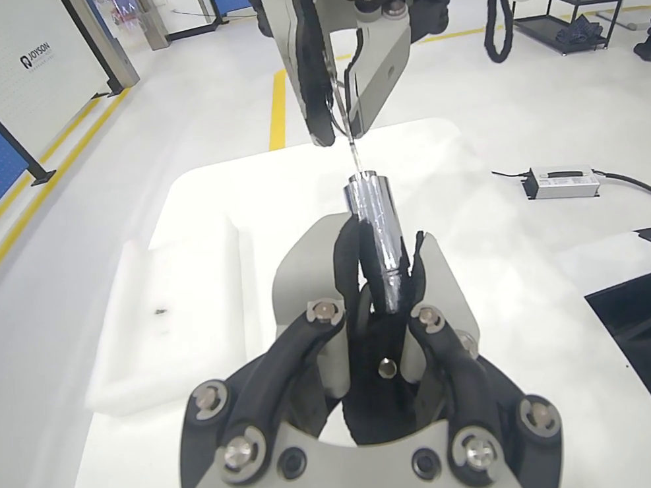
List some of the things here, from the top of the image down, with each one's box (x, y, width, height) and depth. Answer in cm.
1. silver power adapter: [521, 166, 79, 34], 127.5 cm
2. white foam tray: [86, 217, 159, 199], 40.7 cm

